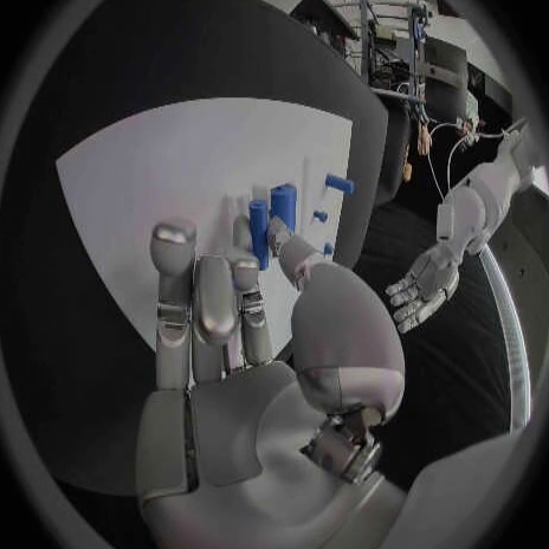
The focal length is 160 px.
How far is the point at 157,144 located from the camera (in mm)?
73

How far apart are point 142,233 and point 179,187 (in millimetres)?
37

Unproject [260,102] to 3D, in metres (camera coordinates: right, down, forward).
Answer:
(-0.011, -0.123, 0.110)

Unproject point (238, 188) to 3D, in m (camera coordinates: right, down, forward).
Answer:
(-0.032, -0.062, 0.133)

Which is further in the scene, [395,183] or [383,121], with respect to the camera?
[395,183]

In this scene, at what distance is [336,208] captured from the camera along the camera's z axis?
30.5 centimetres

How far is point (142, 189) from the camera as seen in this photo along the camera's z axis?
0.254ft

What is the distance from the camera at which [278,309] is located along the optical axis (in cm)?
28.0

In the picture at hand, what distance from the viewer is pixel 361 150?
314 mm

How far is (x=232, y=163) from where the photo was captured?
0.389 ft

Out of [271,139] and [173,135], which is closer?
[173,135]

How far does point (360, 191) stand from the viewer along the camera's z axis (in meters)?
0.40

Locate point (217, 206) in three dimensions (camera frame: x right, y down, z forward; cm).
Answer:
(-4.8, -4.6, 12.5)

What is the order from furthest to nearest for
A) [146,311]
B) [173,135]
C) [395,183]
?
[395,183]
[146,311]
[173,135]

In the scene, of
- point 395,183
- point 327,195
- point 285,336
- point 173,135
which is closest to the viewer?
point 173,135

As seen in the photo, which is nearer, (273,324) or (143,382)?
(143,382)

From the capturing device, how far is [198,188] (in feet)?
0.35

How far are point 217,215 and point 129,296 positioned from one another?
91mm

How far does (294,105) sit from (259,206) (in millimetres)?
110

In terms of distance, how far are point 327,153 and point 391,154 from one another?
1.30 metres

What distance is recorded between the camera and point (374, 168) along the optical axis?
45.5cm

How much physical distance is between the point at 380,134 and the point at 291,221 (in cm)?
54.9

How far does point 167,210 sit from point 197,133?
5.0 centimetres
